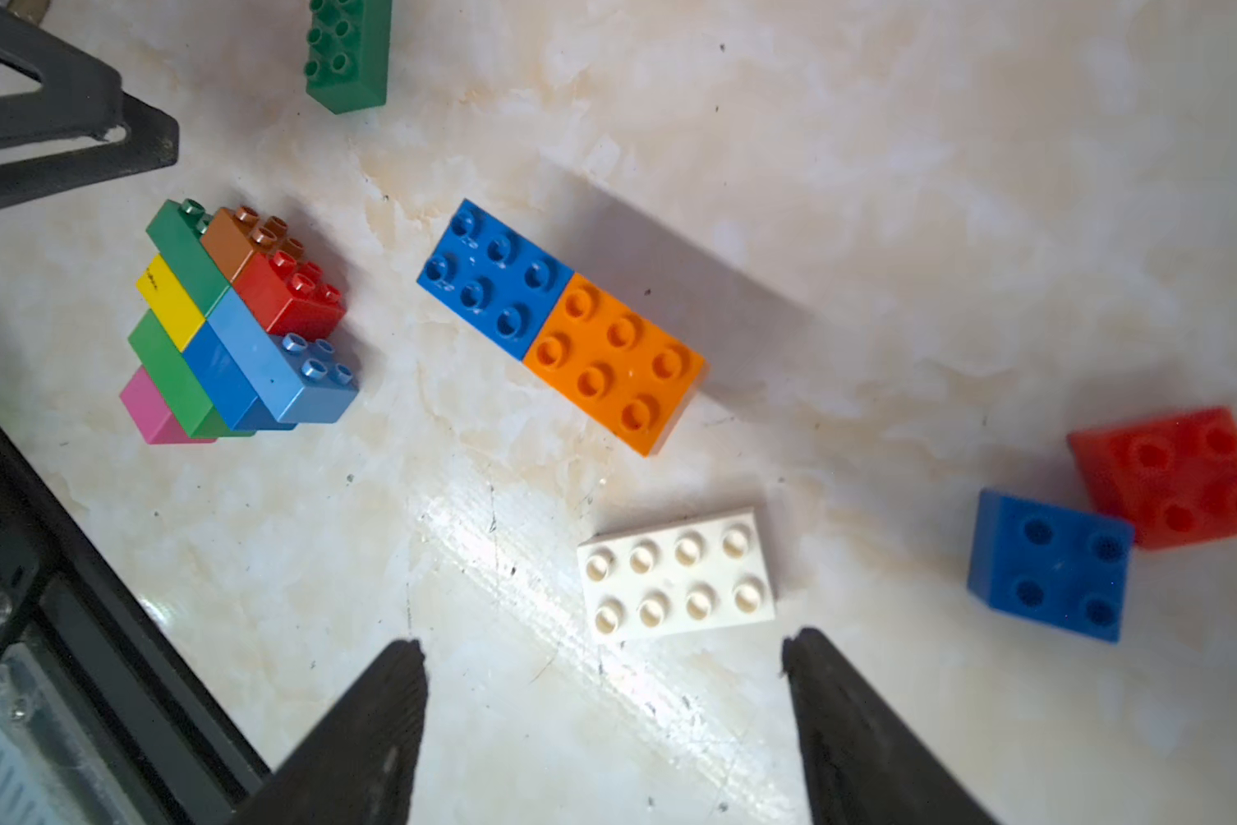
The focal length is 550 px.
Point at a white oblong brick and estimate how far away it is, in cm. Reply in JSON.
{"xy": [677, 575], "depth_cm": 19.3}
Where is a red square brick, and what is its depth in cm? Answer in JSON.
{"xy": [1174, 475], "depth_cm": 15.9}
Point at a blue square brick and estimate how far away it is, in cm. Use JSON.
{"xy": [1053, 560], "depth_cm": 16.3}
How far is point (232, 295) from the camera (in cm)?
25.0
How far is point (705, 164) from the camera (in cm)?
23.3
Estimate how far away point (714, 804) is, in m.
0.196
